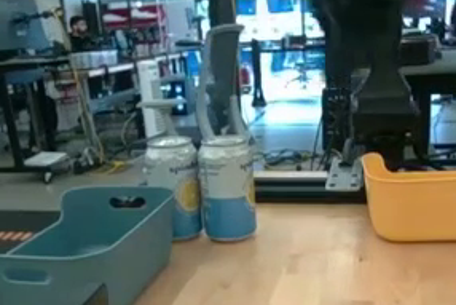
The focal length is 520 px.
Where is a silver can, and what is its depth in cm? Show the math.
Location: (169, 163)
Opposite edges: (167, 136), (176, 239)
Size in pixels = sqrt((176 - 167)^2 + (239 - 136)^2) = 103 px
True size: about 13.1 cm
Distance from the camera = focal length * true size / size in pixels = 520 * 13.1 / 103 = 66.1 cm
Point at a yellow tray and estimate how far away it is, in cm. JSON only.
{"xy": [431, 206], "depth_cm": 59.4}
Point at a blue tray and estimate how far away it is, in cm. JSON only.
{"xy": [115, 214], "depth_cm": 60.2}
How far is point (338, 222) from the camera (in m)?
0.693
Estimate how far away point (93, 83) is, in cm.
463.0
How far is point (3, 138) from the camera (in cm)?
466.0
